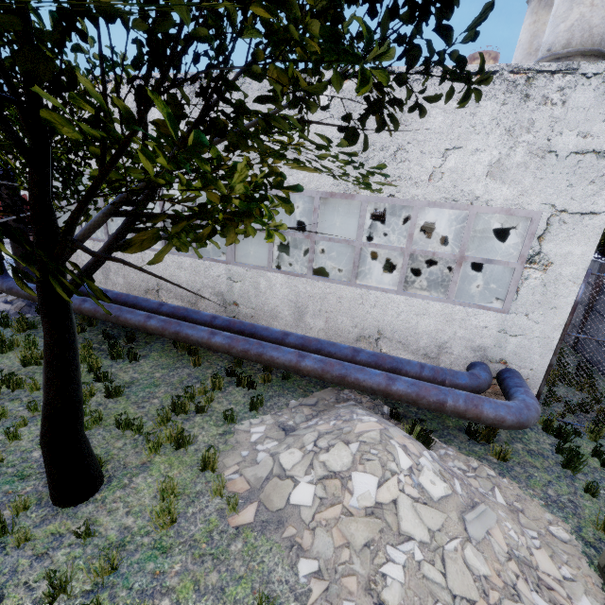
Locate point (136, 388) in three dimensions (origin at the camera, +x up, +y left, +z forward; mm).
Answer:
(-2195, 4257, 7762)

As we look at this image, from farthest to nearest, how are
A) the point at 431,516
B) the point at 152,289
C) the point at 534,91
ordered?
1. the point at 152,289
2. the point at 534,91
3. the point at 431,516

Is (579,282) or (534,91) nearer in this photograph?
(534,91)

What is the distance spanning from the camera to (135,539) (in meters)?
4.48

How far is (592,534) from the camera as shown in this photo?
521 centimetres

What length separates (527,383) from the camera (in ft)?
26.0

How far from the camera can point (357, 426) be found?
5770 mm

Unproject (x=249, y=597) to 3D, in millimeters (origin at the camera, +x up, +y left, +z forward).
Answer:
(-3868, 699, 3961)

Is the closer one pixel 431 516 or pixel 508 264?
pixel 431 516

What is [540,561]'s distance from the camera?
4.68 metres

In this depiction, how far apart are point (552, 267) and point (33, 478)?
11.3 m

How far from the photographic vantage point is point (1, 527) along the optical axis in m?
4.38

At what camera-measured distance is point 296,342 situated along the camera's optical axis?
27.8 feet

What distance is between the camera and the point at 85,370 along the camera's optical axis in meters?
8.28

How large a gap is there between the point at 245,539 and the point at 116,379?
5511 mm

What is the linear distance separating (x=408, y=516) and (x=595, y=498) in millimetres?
4389

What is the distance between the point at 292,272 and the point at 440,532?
6.84 m

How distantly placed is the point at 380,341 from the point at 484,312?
2783 millimetres

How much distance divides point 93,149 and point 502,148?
7733 mm

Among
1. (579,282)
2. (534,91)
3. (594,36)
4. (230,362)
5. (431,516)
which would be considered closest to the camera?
(431,516)

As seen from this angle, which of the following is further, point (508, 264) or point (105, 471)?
point (508, 264)

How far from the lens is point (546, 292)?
23.6 ft

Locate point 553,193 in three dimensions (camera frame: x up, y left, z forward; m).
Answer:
(2.40, -5.51, 6.64)
